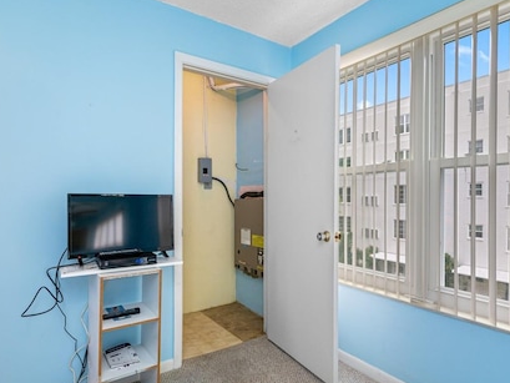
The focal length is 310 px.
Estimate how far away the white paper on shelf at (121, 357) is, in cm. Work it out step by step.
Edges: (105, 361), (136, 350)
True size ~ 19.0 cm
Apparent size = sqrt((136 - 105)**2 + (361 - 350)**2) = 33 px
Distance = focal length * true size / apparent size = 310 * 19.0 / 33 = 178.5 cm
